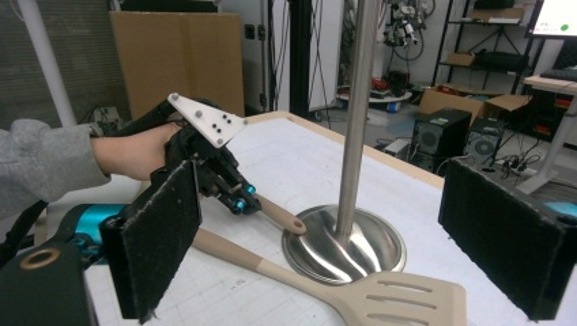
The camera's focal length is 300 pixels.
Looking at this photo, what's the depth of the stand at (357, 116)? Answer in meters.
0.28m
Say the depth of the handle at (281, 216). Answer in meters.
0.37m
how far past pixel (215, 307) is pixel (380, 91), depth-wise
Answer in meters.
2.66m
